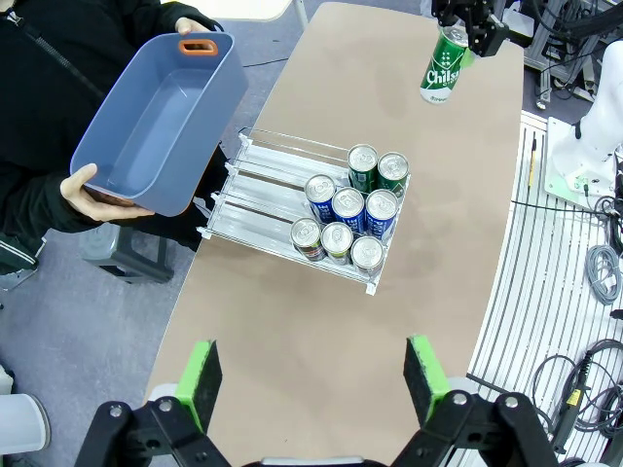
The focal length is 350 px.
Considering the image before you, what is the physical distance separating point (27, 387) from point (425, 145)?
2641 mm

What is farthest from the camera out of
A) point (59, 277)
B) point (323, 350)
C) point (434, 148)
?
point (59, 277)

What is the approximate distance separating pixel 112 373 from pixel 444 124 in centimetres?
190.9

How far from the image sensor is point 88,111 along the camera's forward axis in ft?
1.651

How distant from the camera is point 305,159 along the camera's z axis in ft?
2.416

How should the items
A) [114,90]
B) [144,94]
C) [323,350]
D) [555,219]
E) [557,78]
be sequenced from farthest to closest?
[557,78]
[555,219]
[323,350]
[144,94]
[114,90]

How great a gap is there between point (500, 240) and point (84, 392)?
2.127 meters

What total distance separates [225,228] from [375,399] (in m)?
0.456

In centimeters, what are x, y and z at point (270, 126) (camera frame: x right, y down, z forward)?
(-10.0, -25.0, 77.5)

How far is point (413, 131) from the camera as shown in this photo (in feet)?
2.359

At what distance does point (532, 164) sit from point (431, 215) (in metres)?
0.402

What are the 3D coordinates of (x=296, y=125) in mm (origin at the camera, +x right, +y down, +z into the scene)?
(-39, -250, 765)

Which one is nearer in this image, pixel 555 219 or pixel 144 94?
pixel 144 94

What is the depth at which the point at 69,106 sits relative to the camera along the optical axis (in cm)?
46.7

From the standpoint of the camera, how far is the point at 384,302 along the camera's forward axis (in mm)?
639

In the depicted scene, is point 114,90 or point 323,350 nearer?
point 114,90

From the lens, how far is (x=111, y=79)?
524 mm

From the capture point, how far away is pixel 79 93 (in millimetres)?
474

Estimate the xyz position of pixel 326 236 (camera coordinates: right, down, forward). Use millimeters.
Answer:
(20, 2, 557)

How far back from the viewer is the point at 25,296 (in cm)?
180.9

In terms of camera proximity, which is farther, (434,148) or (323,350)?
(434,148)

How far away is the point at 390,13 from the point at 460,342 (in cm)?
85.7

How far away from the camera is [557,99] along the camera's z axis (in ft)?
5.361
